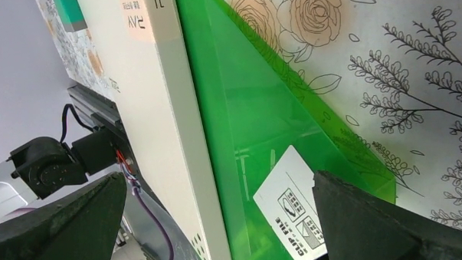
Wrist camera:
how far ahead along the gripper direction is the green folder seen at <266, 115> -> The green folder seen at <266, 115>: 44 mm.
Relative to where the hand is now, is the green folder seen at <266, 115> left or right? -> Should be right.
